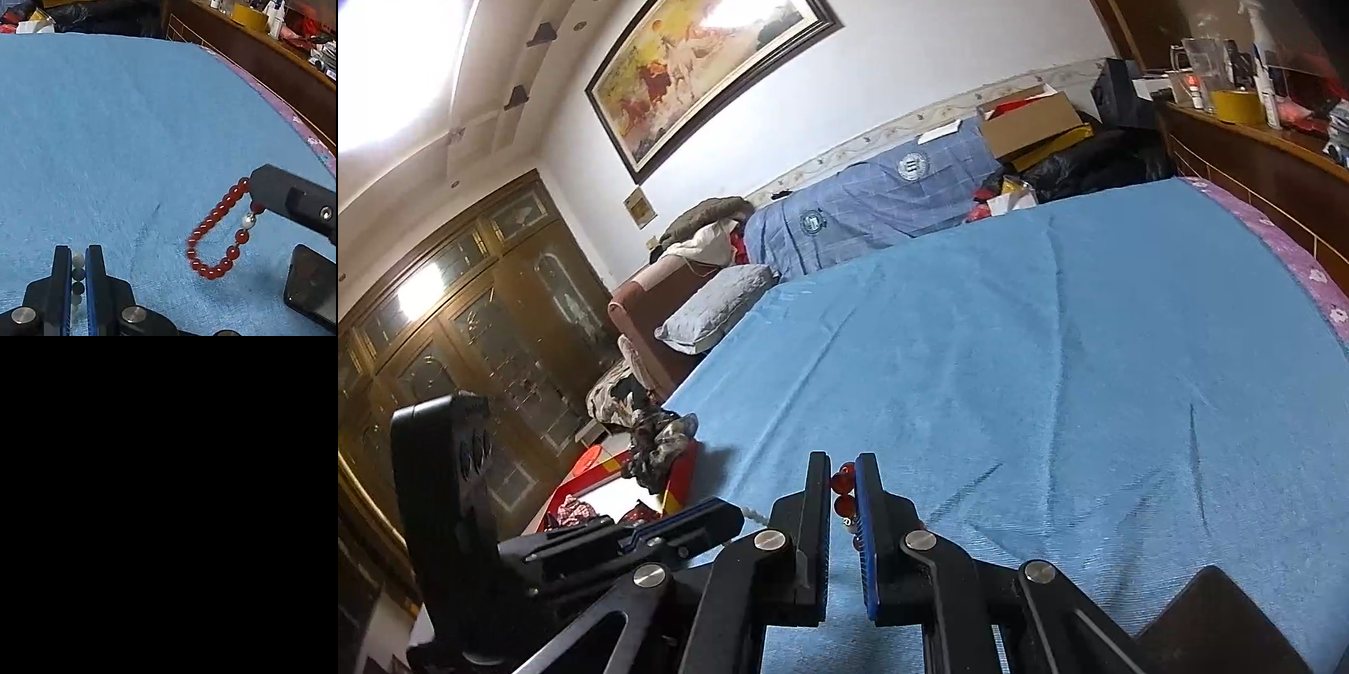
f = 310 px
Check: the blue textured blanket @ 81,121 nearer than 50cm to camera? Answer yes or no.
Yes.

Estimate the camera's range to point 246,98. Round it.
53cm.

Report the depth value at point 38,306. Round it.
8cm.

Is the camera closer to point 332,143 than to point 184,35? Answer yes or no.
Yes.

